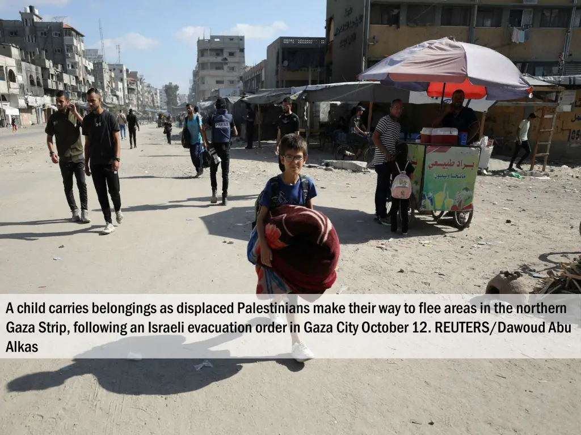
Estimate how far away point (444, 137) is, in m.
5.977
